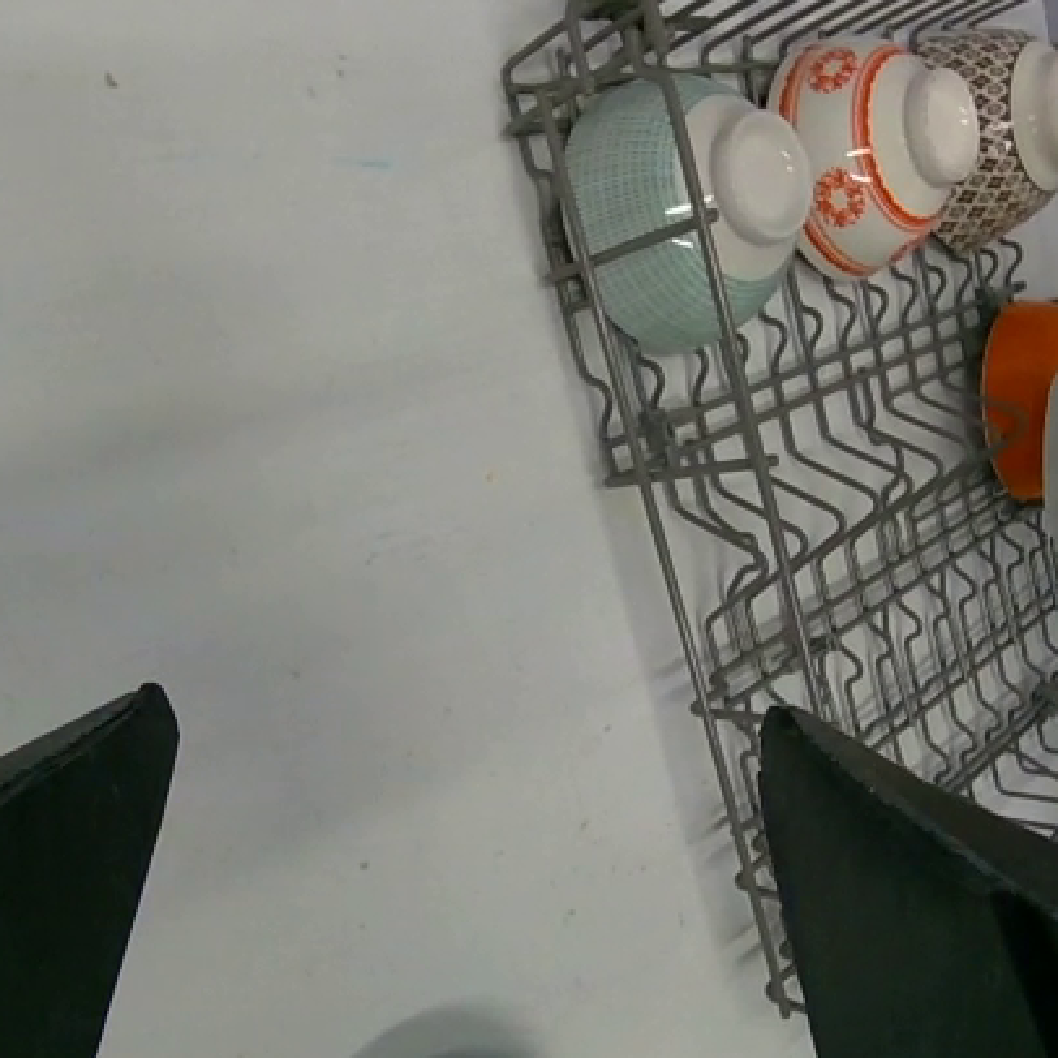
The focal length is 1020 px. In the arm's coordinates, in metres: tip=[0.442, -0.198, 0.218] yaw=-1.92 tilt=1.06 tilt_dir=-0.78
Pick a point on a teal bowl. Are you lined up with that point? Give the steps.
Teal bowl: pixel (621, 149)
Spot straight below the gripper: (95, 669)
Error right in the image ≈ 0.172 m
Error up in the image ≈ 0.196 m
Image right, in the arm's axes = (cos(yaw), sin(yaw)) = (cos(-1.92), sin(-1.92)) = (-0.342, -0.940)
Image up, in the arm's axes = (-sin(yaw), cos(yaw)) = (0.940, -0.342)
Move = error right × image right + error up × image up = 0.172 × (-0.342, -0.940) + 0.196 × (0.940, -0.342) = (0.125, -0.229) m
Target = tip + move = (0.442, -0.198) + (0.125, -0.229) = (0.567, -0.427) m
Distance to move = √(0.125² + (-0.229)²) = 0.261 m
Lined up (within 0.02 m)? 0.261 ≥ 0.02, so no
